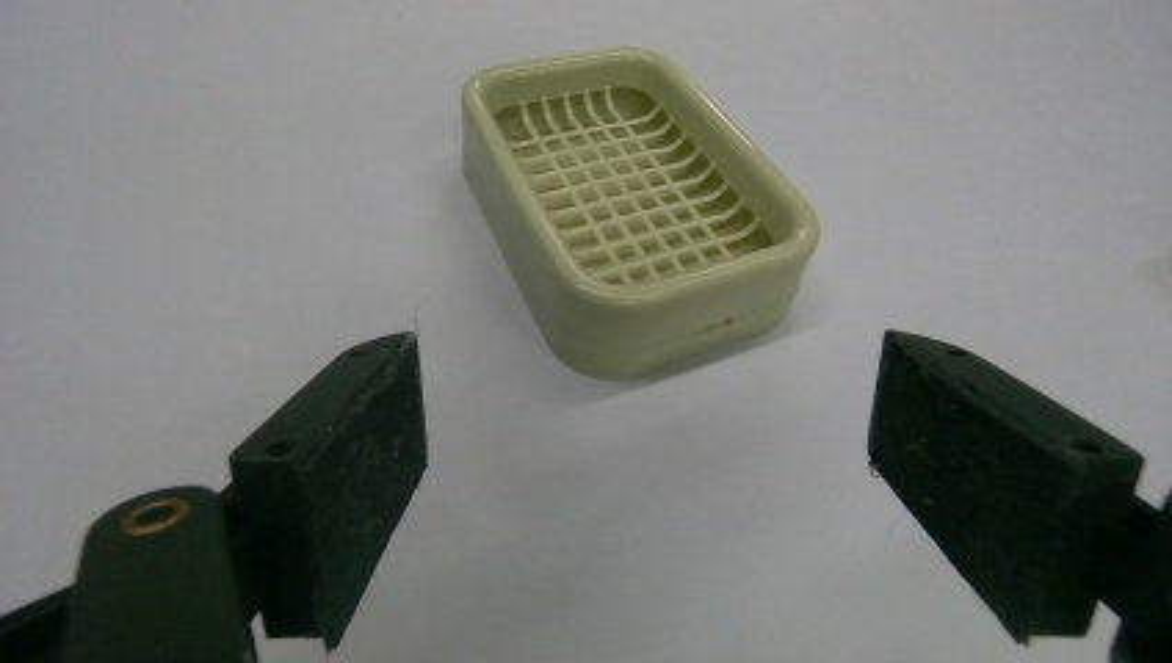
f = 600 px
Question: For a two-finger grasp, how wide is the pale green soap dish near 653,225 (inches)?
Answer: 3.5 in

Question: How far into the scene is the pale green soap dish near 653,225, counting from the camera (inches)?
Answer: 7.7 in

